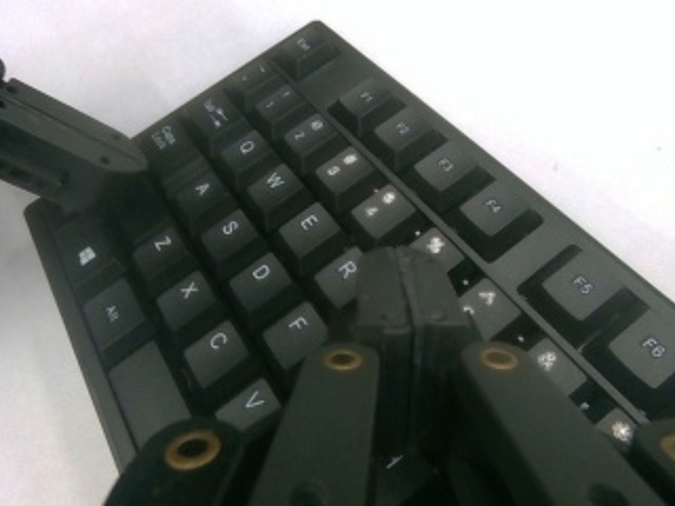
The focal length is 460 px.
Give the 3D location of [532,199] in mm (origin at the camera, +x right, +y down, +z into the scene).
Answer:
(52, -14, 120)

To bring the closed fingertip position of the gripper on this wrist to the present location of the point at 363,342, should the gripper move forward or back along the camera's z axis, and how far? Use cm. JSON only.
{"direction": "back", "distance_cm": 3.8}

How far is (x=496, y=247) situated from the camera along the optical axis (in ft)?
0.38

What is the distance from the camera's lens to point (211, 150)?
0.498ft

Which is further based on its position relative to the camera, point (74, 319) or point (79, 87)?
point (79, 87)

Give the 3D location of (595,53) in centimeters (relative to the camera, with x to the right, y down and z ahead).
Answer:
(9.7, -7.5, 16.7)

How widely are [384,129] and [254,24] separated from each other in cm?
11.5

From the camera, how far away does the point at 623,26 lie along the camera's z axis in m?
0.17

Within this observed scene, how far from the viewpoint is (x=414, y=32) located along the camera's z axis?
0.19 metres

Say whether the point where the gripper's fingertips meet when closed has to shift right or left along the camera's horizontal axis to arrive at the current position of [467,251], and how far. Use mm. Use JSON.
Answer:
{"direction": "right", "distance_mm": 20}

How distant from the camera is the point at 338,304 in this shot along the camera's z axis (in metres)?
0.11

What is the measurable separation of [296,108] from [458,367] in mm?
110

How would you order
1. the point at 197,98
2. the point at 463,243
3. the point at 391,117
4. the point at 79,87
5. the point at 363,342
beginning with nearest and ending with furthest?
1. the point at 363,342
2. the point at 463,243
3. the point at 391,117
4. the point at 197,98
5. the point at 79,87

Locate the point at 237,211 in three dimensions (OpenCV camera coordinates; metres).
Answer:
(-0.029, -0.012, 0.136)

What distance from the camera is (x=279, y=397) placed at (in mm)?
109

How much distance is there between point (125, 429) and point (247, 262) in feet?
0.17

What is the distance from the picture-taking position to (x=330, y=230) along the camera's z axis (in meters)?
0.13

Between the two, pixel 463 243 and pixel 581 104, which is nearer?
pixel 463 243

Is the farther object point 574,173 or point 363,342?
point 574,173

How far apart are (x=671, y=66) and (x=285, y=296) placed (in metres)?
0.16

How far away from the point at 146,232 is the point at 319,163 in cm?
5.7

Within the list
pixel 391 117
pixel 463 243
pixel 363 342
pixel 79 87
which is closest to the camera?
pixel 363 342

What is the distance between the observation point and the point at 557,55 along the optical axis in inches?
6.69

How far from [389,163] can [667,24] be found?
0.422 feet

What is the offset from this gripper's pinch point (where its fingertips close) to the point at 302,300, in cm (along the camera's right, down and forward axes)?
(-2.2, 0.6, 0.7)

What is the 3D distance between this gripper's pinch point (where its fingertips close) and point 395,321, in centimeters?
3.8

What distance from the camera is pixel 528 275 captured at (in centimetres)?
11.2
